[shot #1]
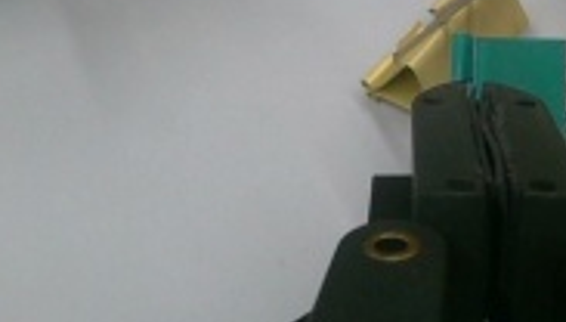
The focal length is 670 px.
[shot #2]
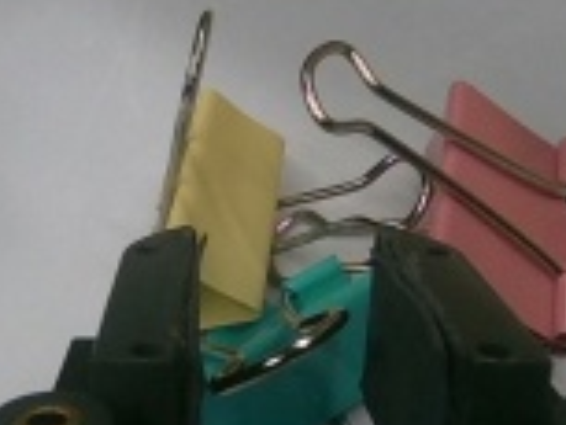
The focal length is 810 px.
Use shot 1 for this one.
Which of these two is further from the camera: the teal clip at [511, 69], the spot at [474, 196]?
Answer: The teal clip at [511, 69].
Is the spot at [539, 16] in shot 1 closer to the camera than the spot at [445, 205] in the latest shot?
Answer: Nope.
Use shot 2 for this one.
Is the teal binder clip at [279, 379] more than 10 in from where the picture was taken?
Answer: Nope.
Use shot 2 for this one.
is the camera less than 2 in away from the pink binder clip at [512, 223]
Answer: Nope.
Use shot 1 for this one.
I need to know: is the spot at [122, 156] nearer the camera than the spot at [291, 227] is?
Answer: Nope.
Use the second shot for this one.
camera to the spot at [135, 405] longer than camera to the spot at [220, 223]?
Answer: Nope.
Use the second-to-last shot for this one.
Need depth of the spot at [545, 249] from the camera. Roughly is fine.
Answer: Roughly 3 in.
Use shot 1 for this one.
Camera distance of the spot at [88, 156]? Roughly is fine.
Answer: Roughly 8 in.
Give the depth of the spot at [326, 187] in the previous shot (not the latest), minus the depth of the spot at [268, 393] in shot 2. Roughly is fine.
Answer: 2 in.
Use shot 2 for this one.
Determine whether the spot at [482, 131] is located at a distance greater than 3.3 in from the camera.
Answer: Yep.
